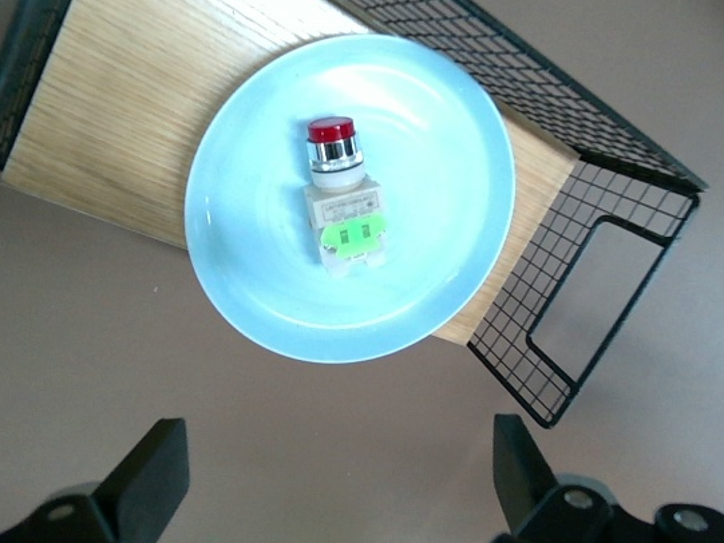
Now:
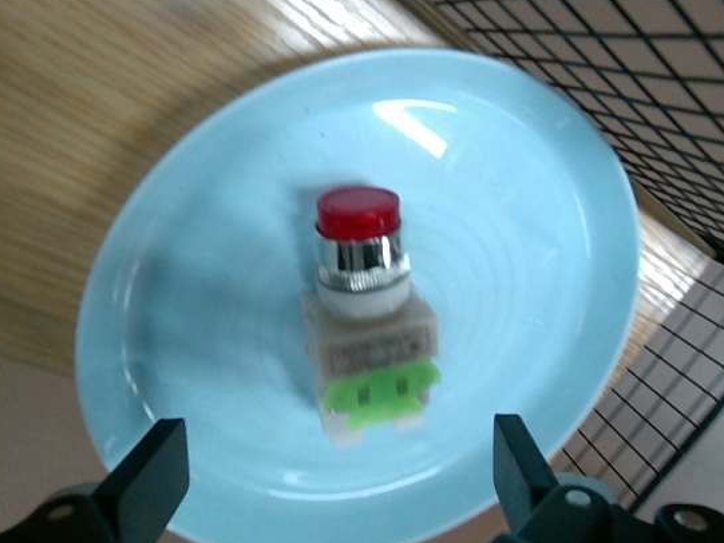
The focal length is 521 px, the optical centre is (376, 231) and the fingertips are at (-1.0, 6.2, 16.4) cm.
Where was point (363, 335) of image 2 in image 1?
[339, 197]
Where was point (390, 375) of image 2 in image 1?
[358, 222]
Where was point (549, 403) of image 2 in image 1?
[472, 260]
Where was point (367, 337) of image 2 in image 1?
[341, 199]
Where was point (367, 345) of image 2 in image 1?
[342, 203]
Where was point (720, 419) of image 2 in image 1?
[581, 256]
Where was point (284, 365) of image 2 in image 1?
[297, 234]
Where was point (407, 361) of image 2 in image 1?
[367, 214]
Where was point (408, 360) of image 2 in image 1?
[368, 213]
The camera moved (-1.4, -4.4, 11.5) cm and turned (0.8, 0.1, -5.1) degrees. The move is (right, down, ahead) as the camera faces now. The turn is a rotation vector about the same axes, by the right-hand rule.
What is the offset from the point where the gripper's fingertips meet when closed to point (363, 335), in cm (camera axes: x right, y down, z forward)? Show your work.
In image 1: (339, 197)
Lens distortion: small
Corrected for the turn = (339, 197) rotated by (-0.8, -0.1, 5.1) degrees = (341, 201)
Disparity in y = 201 - 335 = -134 px
Pixels from centre = 201 - 231 = -30 px
Depth = (focal length * move down - pixels from centre * move ahead) / disparity = (521 * (-4.4) - (-30) * 11.5) / (-134) = (-2292.4 - (-345)) / (-134) = -1947.4 / (-134) = 14.5 cm
Right of the camera = (x - centre x) * depth / focal length = (363 - 376) * 14.5 / 521 = -0.4 cm
Down from the camera = (y - centre y) * depth / focal length = (335 - 231) * 14.5 / 521 = 2.9 cm
From the fingertips = (right, down, depth) - fingertips = (-0.4, 2.9, 14.5) - (-1.0, 6.2, 16.4) = (0.6, -3.3, -1.9) cm
If I closed now, would that point be between the fingertips? no
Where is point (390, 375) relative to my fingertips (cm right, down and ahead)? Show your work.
In image 1: (358, 222)
Lens distortion: small
Corrected for the turn = (358, 222) rotated by (-0.8, -0.1, 5.1) degrees = (358, 228)
Disparity in y = 228 - 375 = -147 px
Pixels from centre = 228 - 231 = -3 px
Depth = (focal length * move down - pixels from centre * move ahead) / disparity = (521 * (-4.4) - (-3) * 11.5) / (-147) = (-2292.4 - (-34.5)) / (-147) = -2257.9 / (-147) = 15.4 cm
Right of the camera = (x - centre x) * depth / focal length = (390 - 376) * 15.4 / 521 = 0.4 cm
Down from the camera = (y - centre y) * depth / focal length = (375 - 231) * 15.4 / 521 = 4.3 cm
From the fingertips = (right, down, depth) - fingertips = (0.4, 4.3, 15.4) - (-1.0, 6.2, 16.4) = (1.4, -1.9, -1.0) cm
If I closed now, would that point be between the fingertips? no
